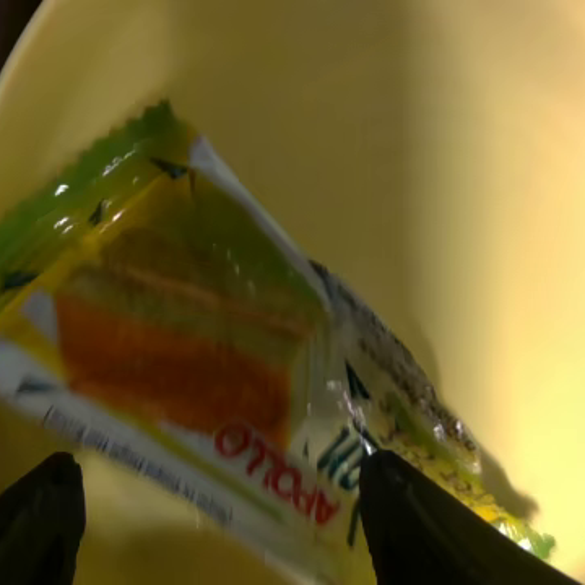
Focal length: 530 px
Left/right direction to push the wrapper at (138, 314) to the plate at (478, 145): right.
Along the image's vertical axis, the plate at (478, 145) is displaced from the wrapper at (138, 314) in this direction: up.
